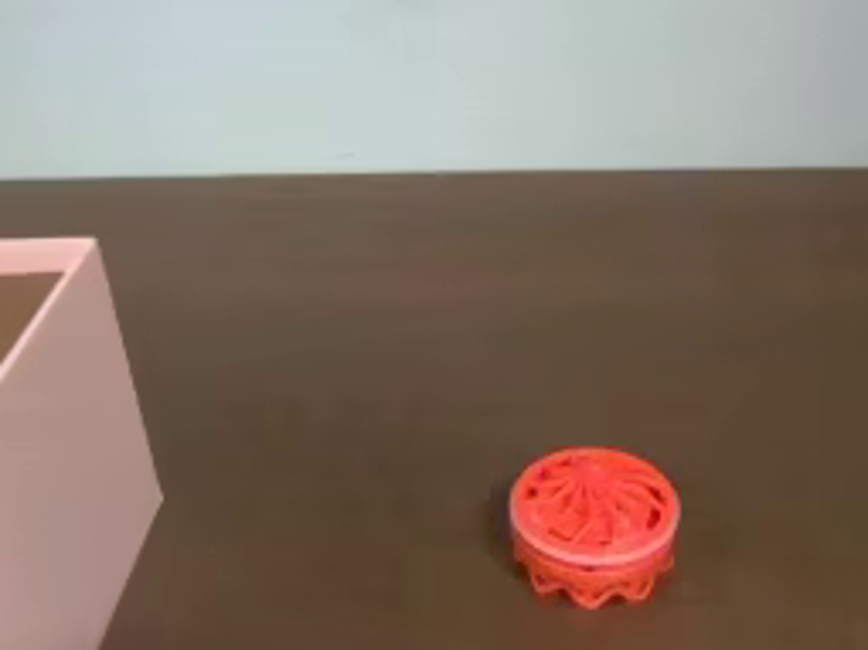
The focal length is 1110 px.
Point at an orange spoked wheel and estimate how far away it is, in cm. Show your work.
Pixel: (590, 491)
Edge pixels: (512, 529), (675, 529)
Size in pixels = 675 - 512 = 163 px
Real size ~ 4.9 cm
Depth = focal length * real size / size in pixels = 1110 * 4.9 / 163 = 33.4 cm
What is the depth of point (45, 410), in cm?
29.7
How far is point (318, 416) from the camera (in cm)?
43.2
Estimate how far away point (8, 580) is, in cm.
27.6
